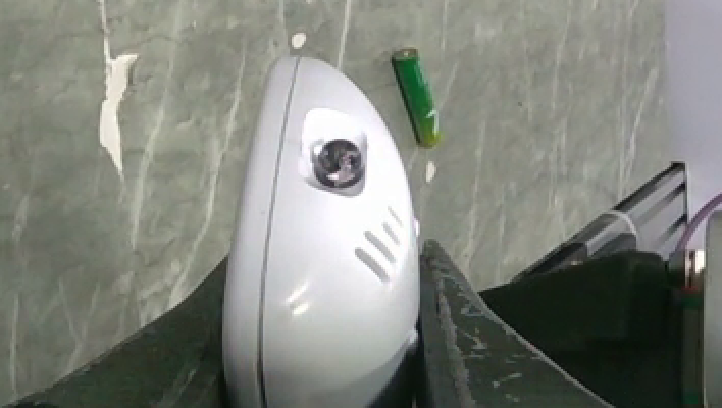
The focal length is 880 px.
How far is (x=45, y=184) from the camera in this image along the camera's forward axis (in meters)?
0.219

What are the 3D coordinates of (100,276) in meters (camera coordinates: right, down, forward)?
(-0.068, 0.019, 0.235)

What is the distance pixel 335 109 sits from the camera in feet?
0.339

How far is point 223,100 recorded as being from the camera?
272mm

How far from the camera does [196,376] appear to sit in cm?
9.0

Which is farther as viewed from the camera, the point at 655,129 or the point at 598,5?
the point at 655,129

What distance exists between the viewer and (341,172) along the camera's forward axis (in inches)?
3.98

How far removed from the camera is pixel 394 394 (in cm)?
10.5

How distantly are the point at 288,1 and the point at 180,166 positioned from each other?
0.246 feet

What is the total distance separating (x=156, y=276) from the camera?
25.2 centimetres

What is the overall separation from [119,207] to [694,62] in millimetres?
630

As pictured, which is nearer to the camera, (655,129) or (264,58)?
(264,58)

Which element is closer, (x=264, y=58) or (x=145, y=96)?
(x=145, y=96)

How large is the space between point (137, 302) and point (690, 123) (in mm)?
629

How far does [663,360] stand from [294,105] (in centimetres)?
14.7

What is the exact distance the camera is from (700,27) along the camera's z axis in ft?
2.416

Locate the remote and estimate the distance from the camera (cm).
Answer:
[323, 235], 9.7 cm

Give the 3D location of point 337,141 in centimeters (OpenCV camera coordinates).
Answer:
(-0.3, -0.7, 10.2)
